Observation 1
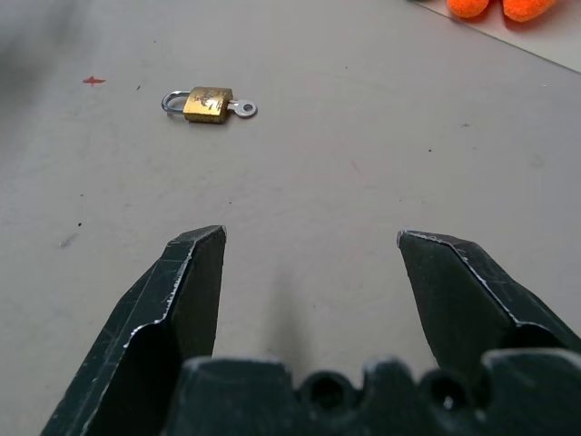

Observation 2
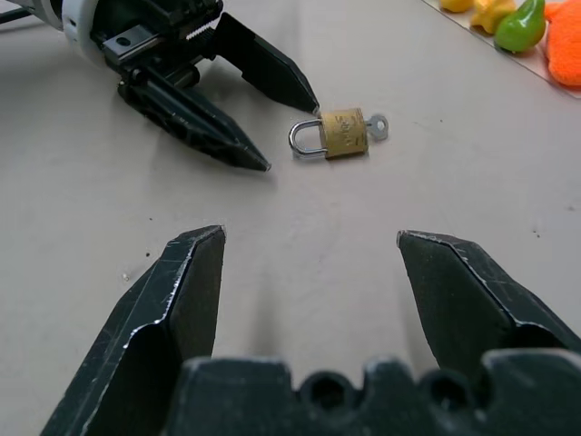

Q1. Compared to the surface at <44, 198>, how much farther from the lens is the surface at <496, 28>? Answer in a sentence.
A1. The additional distance from the camera to the surface at <496, 28>, beyond the surface at <44, 198>, is 3.5 inches.

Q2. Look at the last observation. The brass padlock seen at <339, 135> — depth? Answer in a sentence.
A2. The camera is separated from the brass padlock seen at <339, 135> by 7.5 inches.

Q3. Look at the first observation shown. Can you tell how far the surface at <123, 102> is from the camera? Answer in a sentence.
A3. The surface at <123, 102> appears at a camera distance of 9.0 inches.

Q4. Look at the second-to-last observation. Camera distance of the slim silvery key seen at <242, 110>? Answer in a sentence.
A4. The camera depth at the slim silvery key seen at <242, 110> is 8.5 inches.

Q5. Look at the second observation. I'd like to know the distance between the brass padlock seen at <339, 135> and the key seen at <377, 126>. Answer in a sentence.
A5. In the real scene, the brass padlock seen at <339, 135> and the key seen at <377, 126> are separated by 1.2 inches, point to point.

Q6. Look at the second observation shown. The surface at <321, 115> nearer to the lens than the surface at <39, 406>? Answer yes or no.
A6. No.

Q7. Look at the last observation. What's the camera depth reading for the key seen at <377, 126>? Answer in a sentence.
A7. From the lens, the key seen at <377, 126> is about 8.2 inches away.

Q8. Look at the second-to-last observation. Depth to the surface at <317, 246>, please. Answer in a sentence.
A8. The camera is separated from the surface at <317, 246> by 6.4 inches.

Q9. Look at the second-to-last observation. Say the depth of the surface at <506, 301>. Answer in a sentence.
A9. From where the picture was taken, the surface at <506, 301> is about 2.5 inches away.

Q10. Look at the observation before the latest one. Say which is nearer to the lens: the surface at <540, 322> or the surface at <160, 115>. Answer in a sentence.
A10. Of the two, the surface at <540, 322> and the surface at <160, 115>, the one nearest the camera is the surface at <540, 322>.

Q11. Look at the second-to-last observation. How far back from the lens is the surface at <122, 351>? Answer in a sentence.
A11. The distance from the camera to the surface at <122, 351> is 2.2 inches.

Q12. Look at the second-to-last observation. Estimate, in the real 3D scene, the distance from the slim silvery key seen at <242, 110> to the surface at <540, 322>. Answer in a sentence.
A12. The straight-line distance between the slim silvery key seen at <242, 110> and the surface at <540, 322> is 7.4 inches.

